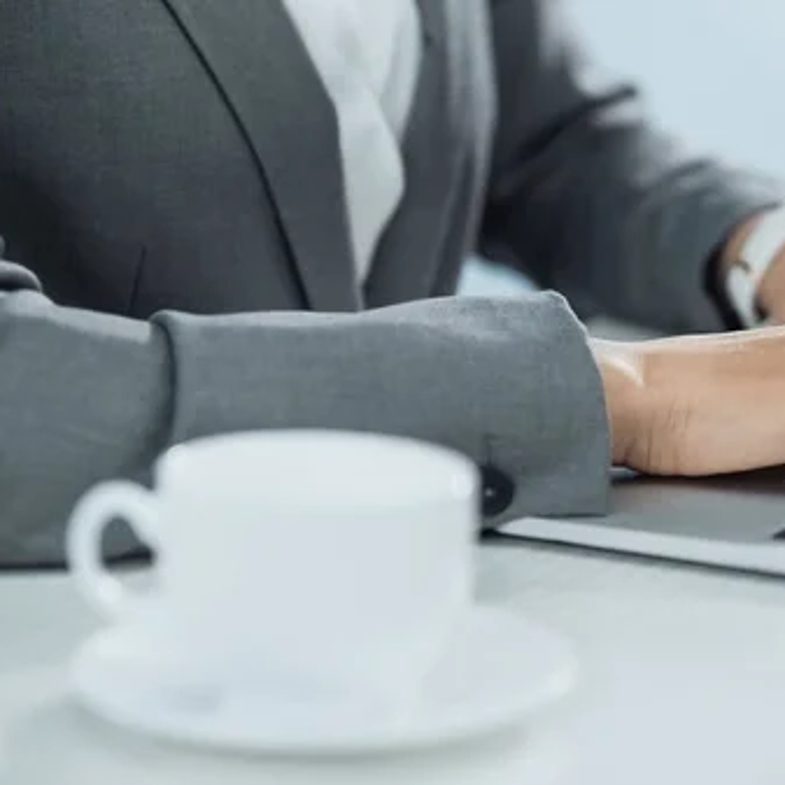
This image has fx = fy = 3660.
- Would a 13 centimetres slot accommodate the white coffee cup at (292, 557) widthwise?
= yes
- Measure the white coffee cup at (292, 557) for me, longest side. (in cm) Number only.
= 11.6
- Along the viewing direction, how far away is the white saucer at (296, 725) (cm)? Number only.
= 105.9
